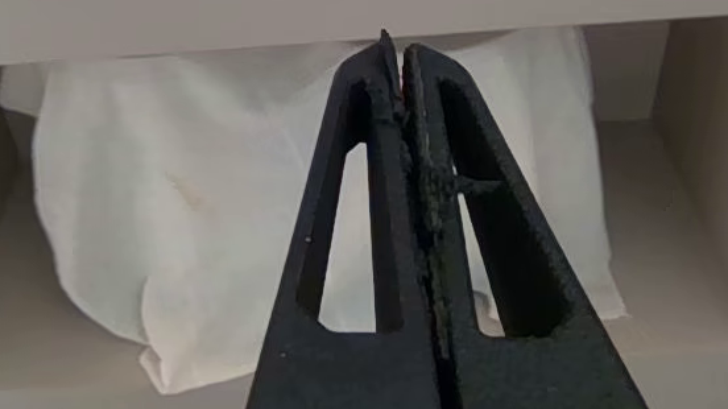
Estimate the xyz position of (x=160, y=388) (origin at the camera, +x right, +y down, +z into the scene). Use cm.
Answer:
(-19.5, 17.3, 83.6)

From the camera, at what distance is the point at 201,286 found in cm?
82.7

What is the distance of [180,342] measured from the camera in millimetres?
831

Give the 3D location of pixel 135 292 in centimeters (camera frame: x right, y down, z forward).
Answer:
(-22.6, 8.4, 85.2)

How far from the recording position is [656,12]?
566 mm

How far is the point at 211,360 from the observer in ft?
2.731

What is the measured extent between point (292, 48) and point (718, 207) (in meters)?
0.490

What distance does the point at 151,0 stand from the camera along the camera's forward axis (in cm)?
53.4

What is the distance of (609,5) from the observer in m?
0.559

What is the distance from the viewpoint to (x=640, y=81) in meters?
1.046

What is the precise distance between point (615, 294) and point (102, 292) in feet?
1.675

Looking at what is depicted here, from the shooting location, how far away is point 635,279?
912 mm

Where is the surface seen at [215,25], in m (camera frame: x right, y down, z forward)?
(-0.097, -0.118, 0.552)

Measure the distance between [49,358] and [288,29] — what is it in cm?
49.1

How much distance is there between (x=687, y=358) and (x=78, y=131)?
2.007 ft

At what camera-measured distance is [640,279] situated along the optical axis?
91.2 centimetres
